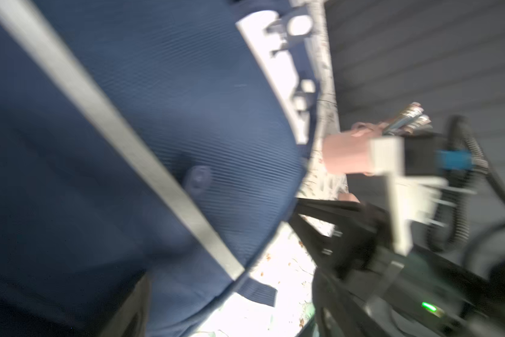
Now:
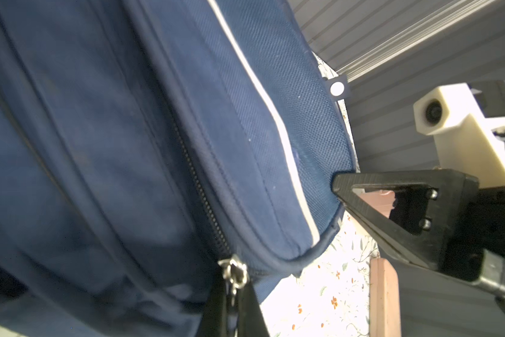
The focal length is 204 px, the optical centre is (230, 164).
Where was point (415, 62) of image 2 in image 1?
out of view
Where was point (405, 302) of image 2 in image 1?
hidden
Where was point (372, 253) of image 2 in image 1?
[340, 189]
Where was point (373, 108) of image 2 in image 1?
[356, 31]
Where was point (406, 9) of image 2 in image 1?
out of view
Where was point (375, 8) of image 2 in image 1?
out of view
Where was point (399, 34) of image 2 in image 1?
out of view
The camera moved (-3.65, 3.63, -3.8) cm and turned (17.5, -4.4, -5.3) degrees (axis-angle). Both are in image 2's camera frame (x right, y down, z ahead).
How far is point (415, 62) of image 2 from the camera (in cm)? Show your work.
Same point in image 1: out of view, so can't triangulate
Depth ≈ 56.6 cm
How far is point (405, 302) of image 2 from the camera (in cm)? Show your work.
Same point in image 1: hidden, so can't triangulate
Depth ≈ 51.4 cm
